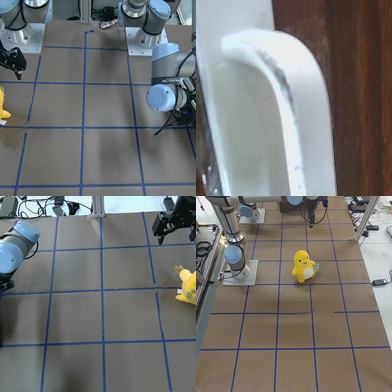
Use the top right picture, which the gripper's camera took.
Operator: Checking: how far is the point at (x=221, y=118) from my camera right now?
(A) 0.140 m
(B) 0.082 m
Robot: (A) 0.140 m
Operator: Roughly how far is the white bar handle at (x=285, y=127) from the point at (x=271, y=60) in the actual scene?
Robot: 0.019 m
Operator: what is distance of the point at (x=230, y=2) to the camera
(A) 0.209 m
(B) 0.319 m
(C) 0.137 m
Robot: (C) 0.137 m
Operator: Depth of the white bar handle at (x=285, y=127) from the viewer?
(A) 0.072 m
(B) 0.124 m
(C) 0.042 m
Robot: (B) 0.124 m
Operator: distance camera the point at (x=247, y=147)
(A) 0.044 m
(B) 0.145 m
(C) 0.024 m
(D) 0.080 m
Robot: (B) 0.145 m
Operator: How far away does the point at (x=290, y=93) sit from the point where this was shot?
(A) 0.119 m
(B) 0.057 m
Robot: (A) 0.119 m
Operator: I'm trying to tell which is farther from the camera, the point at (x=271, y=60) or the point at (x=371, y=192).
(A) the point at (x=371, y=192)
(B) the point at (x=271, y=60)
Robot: (A) the point at (x=371, y=192)
